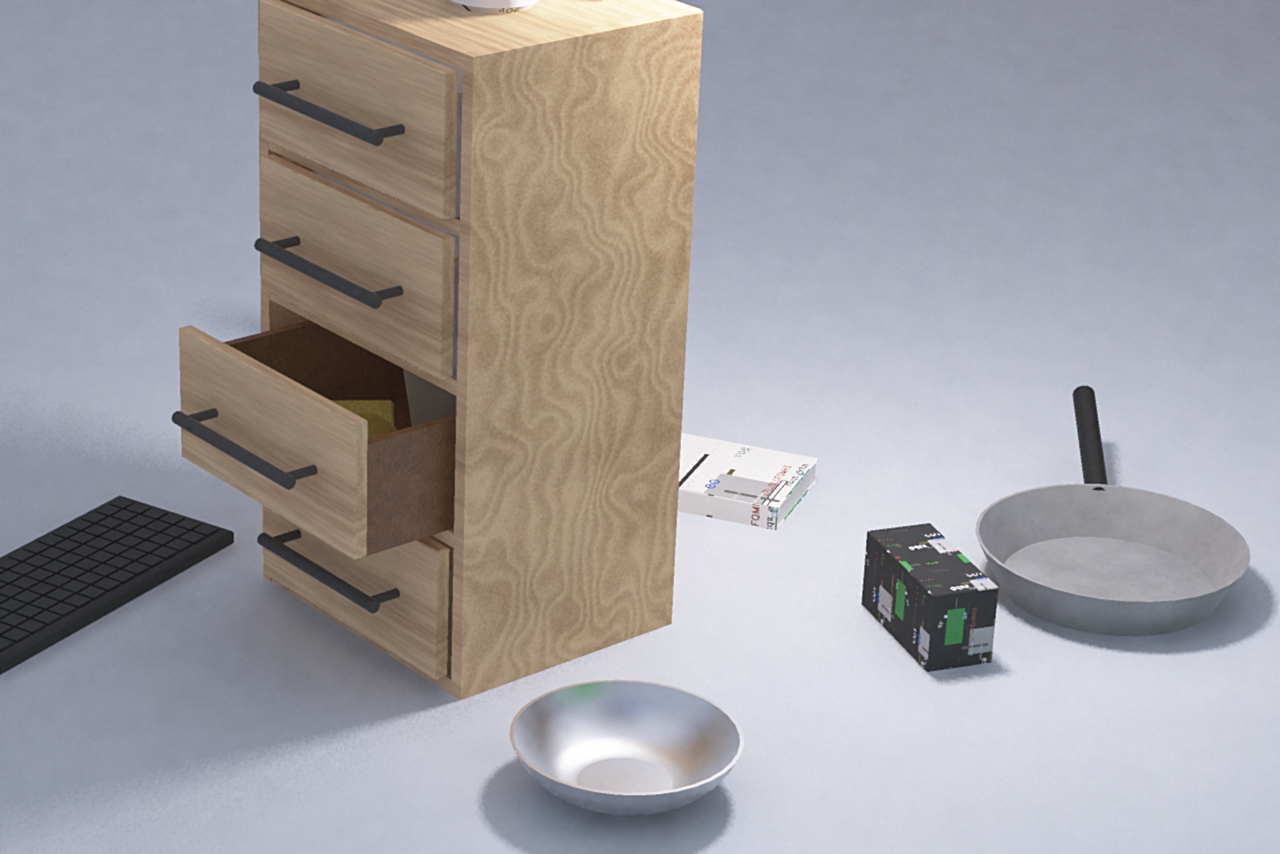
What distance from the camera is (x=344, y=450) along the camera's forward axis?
2.285 metres

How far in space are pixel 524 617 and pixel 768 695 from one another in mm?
208

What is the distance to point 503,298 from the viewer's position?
2.299m

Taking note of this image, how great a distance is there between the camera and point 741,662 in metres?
2.493

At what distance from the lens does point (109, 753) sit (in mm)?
2311

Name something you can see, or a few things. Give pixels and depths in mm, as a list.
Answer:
- pan [1109,549]: 2715 mm

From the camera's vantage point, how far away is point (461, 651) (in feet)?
7.857

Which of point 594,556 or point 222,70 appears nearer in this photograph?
point 594,556

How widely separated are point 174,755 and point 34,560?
337 millimetres

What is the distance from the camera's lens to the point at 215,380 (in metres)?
2.406

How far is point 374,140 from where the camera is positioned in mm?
2243

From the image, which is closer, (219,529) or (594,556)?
(594,556)

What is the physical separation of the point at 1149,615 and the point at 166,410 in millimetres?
987

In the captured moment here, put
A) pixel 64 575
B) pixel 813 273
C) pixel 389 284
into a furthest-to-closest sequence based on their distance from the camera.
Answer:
1. pixel 813 273
2. pixel 64 575
3. pixel 389 284

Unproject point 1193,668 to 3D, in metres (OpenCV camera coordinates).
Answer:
(0.464, 0.202, 2.516)

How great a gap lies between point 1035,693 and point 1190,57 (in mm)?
1963

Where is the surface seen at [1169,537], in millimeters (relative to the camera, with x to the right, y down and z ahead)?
(479, 100, 2717)

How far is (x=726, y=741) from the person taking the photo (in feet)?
7.562
